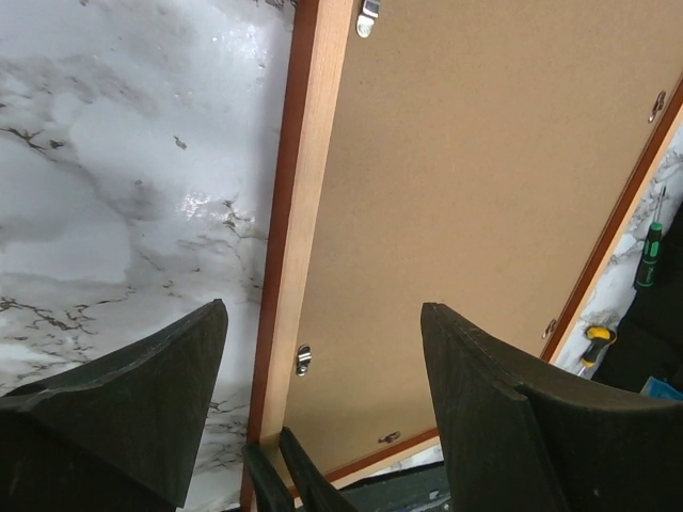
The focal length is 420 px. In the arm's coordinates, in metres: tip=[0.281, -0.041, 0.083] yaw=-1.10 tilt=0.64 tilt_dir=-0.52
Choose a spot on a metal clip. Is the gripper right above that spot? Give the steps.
Metal clip: at (364, 20)
Spot straight below the gripper: (252, 236)
Offset right in the image ≈ 0.054 m
Offset up in the image ≈ 0.090 m
Image right, in the arm's axes = (cos(yaw), sin(yaw)) = (cos(-1.10), sin(-1.10)) = (0.454, -0.891)
Image up, in the arm's axes = (-sin(yaw), cos(yaw)) = (0.891, 0.454)
Move = offset right × image right + offset up × image up = 0.054 × (0.454, -0.891) + 0.090 × (0.891, 0.454) = (0.105, -0.007) m
Goal = tip + move = (0.281, -0.041) + (0.105, -0.007) = (0.386, -0.048) m
Distance to move = √(0.105² + (-0.007)²) = 0.105 m
Lined up (within 0.02 m)? 0.105 ≥ 0.02, so no
